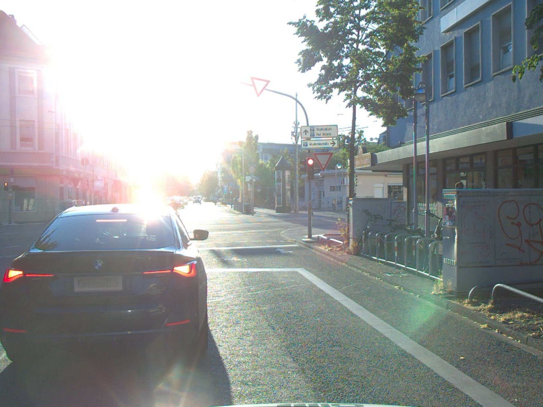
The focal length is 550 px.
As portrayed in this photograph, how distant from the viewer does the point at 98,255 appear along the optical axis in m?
4.54

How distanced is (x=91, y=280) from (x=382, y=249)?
11.5 meters

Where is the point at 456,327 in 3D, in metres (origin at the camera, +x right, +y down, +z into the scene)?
(2.28, 1.46, 6.70)

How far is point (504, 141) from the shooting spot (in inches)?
549

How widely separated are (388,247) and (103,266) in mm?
11359

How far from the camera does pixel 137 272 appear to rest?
15.2 feet

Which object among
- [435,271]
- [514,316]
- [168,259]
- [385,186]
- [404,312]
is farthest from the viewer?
[385,186]

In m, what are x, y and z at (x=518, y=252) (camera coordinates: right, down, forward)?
(4.05, 0.77, 8.86)

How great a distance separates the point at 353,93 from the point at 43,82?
31825 millimetres

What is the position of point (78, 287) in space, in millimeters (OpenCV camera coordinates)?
(-1634, 677, 4703)

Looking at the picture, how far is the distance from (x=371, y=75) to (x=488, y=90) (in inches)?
147

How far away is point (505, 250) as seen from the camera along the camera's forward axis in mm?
8838

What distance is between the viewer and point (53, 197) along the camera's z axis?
41.2 meters

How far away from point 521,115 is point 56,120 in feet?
118

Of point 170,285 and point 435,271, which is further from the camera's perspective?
point 435,271

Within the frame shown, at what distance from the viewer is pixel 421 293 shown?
9183 mm

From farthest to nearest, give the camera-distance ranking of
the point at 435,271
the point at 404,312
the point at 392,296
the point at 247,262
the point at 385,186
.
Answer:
the point at 385,186 → the point at 247,262 → the point at 435,271 → the point at 392,296 → the point at 404,312

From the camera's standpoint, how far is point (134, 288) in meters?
4.58

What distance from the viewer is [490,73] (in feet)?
55.2

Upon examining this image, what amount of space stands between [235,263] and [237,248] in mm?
4296

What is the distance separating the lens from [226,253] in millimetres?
16003

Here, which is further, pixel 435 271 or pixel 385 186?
pixel 385 186

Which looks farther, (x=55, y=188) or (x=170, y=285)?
(x=55, y=188)
